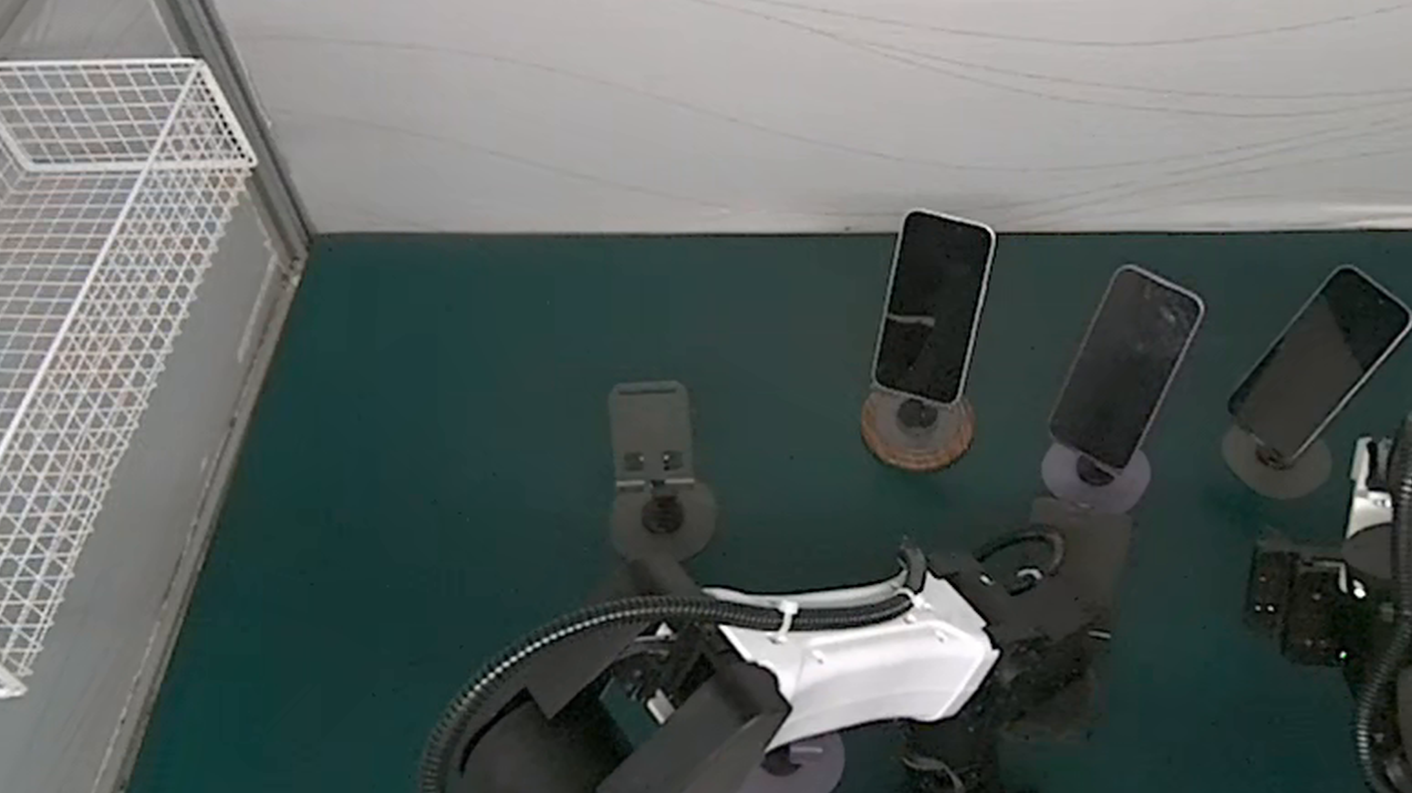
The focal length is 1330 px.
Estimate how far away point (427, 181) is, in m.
1.231
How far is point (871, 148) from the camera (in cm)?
118.1
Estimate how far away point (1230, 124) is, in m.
1.206
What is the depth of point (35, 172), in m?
0.828
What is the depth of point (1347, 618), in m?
0.692
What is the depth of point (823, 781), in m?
0.902
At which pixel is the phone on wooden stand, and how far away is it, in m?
(951, 254), 1.008 m
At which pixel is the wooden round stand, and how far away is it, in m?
(913, 438), 1.101 m
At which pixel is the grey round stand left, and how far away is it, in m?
(661, 516), 1.058 m
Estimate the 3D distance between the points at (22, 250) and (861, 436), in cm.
59.2
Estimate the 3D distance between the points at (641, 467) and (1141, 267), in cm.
40.3
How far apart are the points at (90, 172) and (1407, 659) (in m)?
0.813
